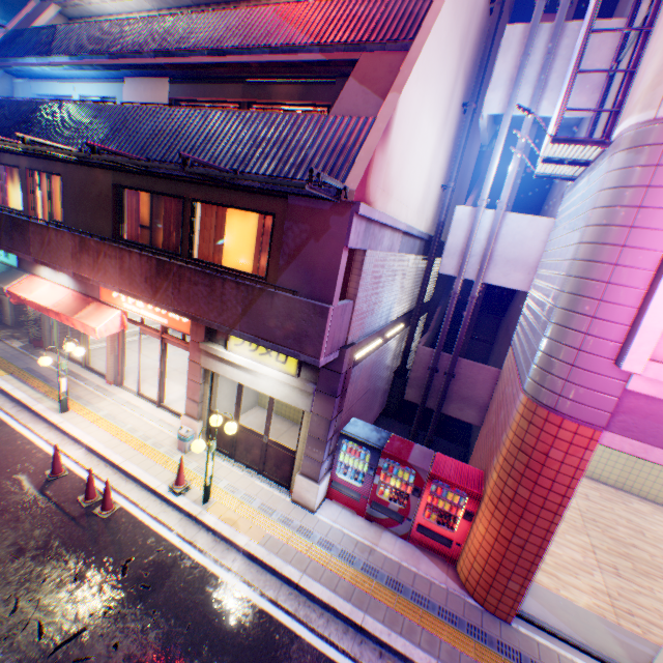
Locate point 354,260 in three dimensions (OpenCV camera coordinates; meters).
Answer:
(0.49, -1.49, 6.97)

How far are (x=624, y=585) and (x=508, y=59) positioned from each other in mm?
13745

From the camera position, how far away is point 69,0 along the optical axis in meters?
13.2

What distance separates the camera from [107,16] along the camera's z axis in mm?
13984

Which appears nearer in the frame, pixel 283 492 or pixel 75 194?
pixel 283 492

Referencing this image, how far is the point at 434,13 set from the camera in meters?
6.73

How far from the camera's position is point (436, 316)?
14281 millimetres

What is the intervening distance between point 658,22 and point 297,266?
6708 mm

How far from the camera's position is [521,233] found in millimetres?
9594

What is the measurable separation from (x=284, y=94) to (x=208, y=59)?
207 cm

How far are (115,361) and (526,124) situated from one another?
14767mm

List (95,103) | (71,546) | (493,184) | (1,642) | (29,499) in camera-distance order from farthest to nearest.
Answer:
(493,184) → (95,103) → (29,499) → (71,546) → (1,642)

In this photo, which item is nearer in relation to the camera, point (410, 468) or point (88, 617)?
point (88, 617)

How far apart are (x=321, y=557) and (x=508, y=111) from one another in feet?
39.3

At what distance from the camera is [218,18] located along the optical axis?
30.3 ft

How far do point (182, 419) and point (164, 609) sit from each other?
4763 mm

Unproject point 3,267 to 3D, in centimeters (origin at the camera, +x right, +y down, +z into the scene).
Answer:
(-1273, -247, 1288)

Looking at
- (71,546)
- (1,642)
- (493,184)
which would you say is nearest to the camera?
(1,642)

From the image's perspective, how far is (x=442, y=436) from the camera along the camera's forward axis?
13.0 metres

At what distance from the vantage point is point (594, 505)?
10711mm

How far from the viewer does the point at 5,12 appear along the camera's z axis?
3991cm

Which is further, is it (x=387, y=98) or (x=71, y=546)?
(x=71, y=546)

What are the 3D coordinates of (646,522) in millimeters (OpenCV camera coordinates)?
(9865, 5977, 10367)
